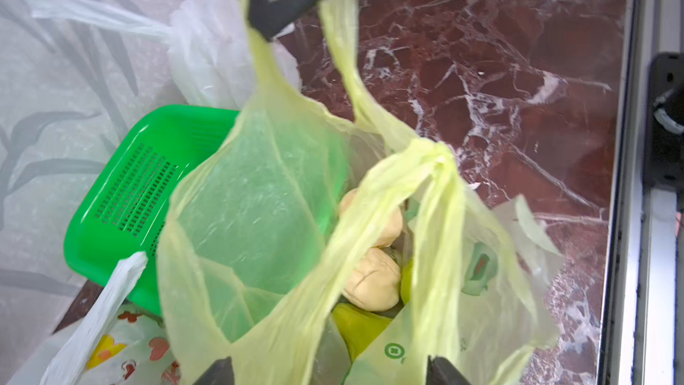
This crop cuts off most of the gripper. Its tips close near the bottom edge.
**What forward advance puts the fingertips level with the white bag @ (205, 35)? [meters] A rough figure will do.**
0.39m.

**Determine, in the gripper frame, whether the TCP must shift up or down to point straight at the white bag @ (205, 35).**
Up.

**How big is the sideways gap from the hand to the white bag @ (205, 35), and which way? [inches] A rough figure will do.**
Left: 7in.

